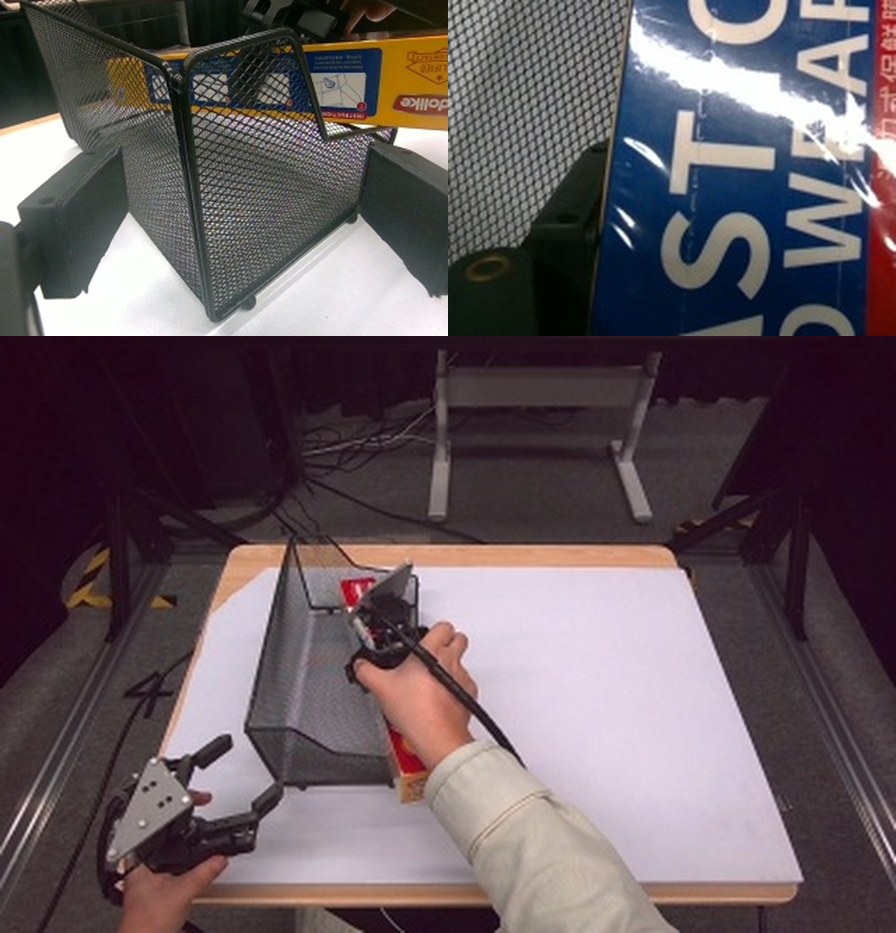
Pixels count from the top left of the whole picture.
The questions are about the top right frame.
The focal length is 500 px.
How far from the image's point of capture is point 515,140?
0.21 m

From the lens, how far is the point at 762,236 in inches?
2.57

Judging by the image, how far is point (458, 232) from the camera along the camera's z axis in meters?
0.21

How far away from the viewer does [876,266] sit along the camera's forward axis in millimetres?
63

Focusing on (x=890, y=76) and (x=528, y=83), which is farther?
(x=528, y=83)

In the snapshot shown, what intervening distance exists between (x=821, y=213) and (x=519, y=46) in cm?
17.5

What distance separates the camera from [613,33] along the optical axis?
0.20 meters

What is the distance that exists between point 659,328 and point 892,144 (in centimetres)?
3.9

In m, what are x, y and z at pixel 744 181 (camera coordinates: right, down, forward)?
(0.010, 0.002, 0.066)

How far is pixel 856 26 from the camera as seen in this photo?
0.06m

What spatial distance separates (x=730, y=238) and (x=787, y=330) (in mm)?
14

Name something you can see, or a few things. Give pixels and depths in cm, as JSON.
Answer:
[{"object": "box", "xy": [778, 202], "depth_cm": 6.5}]

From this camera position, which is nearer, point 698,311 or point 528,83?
point 698,311

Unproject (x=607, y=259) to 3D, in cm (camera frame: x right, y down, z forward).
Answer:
(-0.8, 1.2, 6.9)

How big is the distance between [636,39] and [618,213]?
2.4 cm

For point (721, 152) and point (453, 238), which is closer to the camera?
point (721, 152)

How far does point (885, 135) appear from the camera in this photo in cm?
6.3

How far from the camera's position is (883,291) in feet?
0.21
